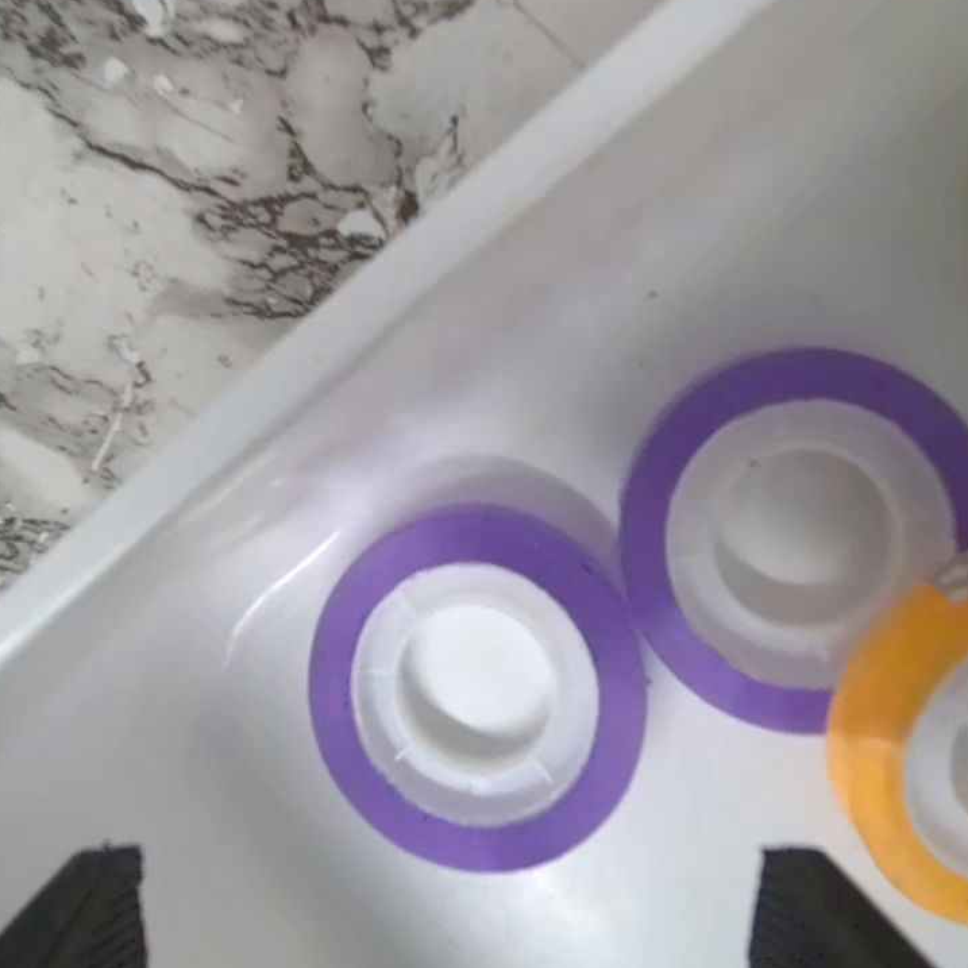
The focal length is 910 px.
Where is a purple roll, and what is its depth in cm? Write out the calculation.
Pixel: (474, 533)
Edges: (477, 504), (477, 871)
Apparent span = 871 − 504 = 367 px
Actual span ≈ 5.6 cm
Depth = focal length × actual span ÷ apparent span = 910 × 5.6 ÷ 367 = 13.9 cm
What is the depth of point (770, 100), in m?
0.131
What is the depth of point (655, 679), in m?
0.141
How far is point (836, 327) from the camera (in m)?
0.131
